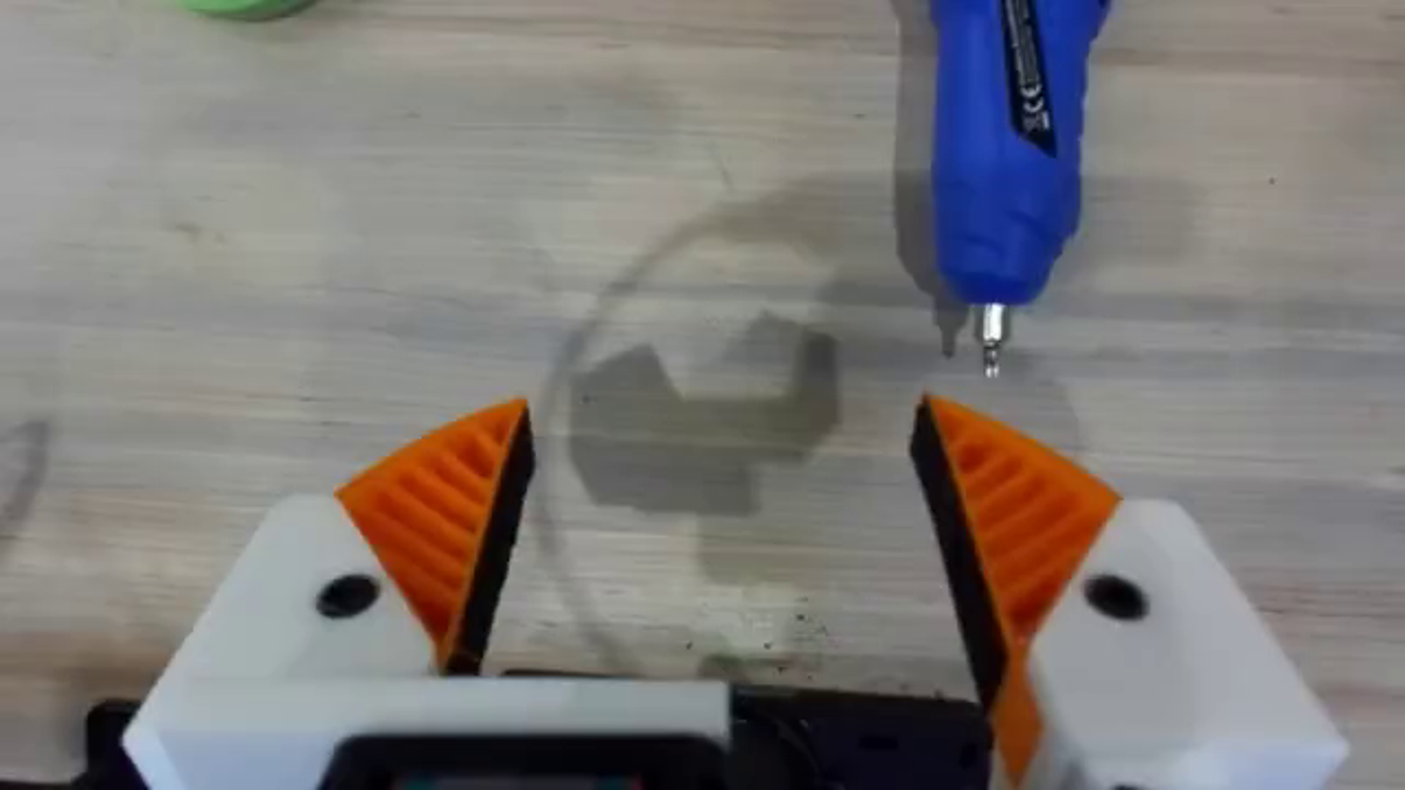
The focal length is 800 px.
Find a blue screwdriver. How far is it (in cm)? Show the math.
Position in the image: (1013, 42)
Opposite edges: (934, 188), (1078, 188)
Span in the image = 1078 - 934 = 144 px
Physical span: about 4.3 cm
Distance from the camera = focal length * physical span / span in the image = 800 * 4.3 / 144 = 23.9 cm
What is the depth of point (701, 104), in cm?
28.7
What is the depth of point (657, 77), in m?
0.286
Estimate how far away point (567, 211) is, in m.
0.295
